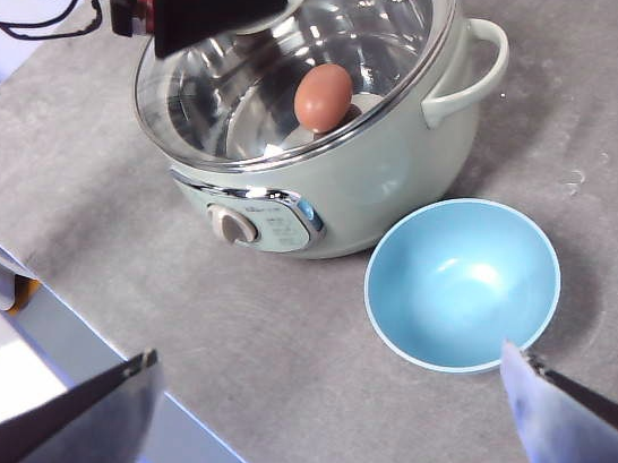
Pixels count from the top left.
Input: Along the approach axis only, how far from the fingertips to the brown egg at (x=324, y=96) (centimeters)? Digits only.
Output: 29.8
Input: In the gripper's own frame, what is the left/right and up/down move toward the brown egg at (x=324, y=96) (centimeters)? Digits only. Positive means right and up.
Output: [-0.8, 5.1]
